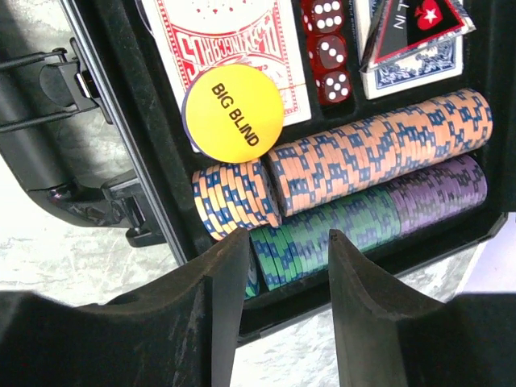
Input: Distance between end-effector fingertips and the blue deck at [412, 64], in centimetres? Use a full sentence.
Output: The distance separating the blue deck at [412, 64] from the fingertips is 12.7cm.
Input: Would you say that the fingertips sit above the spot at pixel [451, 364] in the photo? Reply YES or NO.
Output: YES.
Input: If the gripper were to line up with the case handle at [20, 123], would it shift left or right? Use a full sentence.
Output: Relative to the gripper, the case handle at [20, 123] is on the left.
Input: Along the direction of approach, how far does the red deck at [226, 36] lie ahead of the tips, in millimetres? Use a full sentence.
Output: The red deck at [226, 36] lies ahead of the gripper tips, along the gripper axis, by 74mm.
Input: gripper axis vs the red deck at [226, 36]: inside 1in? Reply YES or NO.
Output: NO
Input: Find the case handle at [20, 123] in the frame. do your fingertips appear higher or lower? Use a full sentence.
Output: The fingertips are lower in the frame.
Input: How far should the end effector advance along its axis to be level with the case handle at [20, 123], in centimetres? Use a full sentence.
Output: The fingertips would draw level with the case handle at [20, 123] after a forward move of 3.7cm.
